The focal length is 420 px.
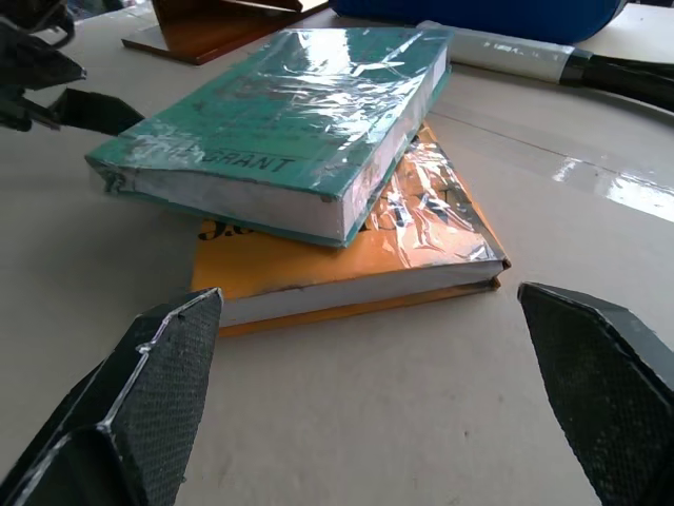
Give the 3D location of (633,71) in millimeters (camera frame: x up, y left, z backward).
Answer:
(147, -243, -331)

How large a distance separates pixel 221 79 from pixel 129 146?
8.0cm

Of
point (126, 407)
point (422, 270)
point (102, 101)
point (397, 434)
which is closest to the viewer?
point (126, 407)

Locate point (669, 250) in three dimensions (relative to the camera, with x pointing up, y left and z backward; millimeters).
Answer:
(2, -181, -220)

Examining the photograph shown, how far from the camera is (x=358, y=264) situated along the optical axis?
0.639 ft

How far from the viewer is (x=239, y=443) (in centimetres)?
16.3

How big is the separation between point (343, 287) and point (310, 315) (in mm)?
23

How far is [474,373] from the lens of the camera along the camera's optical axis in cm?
17.6

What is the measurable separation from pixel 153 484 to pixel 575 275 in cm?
21.4

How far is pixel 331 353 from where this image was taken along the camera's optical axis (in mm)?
186

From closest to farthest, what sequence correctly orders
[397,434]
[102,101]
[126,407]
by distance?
[126,407] → [397,434] → [102,101]

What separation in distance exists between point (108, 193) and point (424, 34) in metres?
0.25

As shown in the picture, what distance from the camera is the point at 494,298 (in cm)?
20.5

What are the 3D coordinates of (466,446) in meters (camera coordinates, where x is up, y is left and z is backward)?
(-0.072, -0.050, -0.154)

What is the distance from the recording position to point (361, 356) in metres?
0.18

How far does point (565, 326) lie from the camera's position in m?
0.08

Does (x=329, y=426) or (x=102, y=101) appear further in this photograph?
(x=102, y=101)

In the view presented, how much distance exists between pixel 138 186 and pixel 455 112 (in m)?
0.25

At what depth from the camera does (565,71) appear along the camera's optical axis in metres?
0.35

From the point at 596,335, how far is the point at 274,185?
14.1 centimetres

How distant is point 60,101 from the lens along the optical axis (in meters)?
0.28

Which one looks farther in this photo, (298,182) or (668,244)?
(668,244)

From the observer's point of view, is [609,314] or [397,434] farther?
[397,434]
